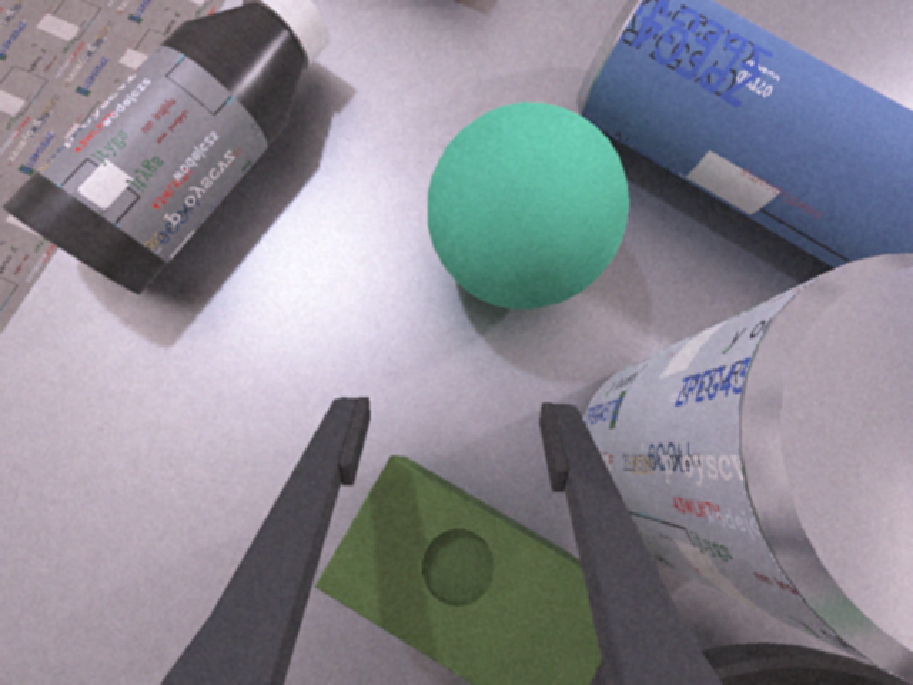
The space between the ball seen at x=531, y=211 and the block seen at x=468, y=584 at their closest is 58mm.
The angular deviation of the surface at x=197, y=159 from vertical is 32°.
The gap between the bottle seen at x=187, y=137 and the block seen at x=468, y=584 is 108mm.
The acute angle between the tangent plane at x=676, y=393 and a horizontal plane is 90°.
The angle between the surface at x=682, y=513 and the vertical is 0°.
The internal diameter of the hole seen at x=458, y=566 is 18mm.
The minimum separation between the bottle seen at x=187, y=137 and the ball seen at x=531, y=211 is 65mm.
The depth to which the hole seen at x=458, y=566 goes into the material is 4mm.
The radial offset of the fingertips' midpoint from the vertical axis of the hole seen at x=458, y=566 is 36mm.
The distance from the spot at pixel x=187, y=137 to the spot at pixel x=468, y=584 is 162mm.
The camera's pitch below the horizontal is 77°.
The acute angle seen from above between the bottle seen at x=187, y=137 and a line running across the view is 56°.
